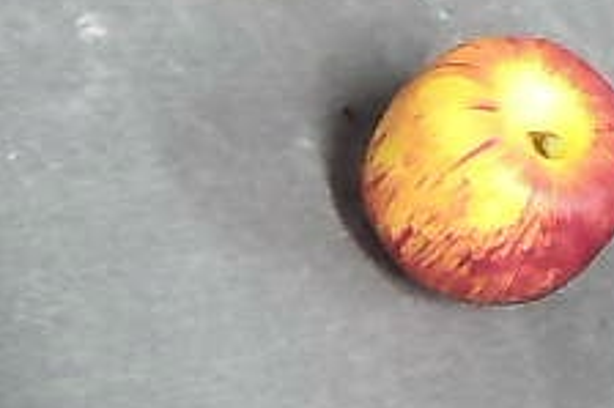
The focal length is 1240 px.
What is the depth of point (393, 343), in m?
0.359
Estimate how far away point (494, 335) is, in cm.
37.7
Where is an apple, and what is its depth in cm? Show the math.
Location: (505, 157)
Edge pixels: (402, 268), (596, 74)
Apparent span = √((596 − 402)² + (268 − 74)²) = 274 px
Actual span ≈ 7.7 cm
Depth = focal length × actual span / apparent span = 1240 × 7.7 / 274 = 34.8 cm
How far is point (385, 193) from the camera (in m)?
0.338
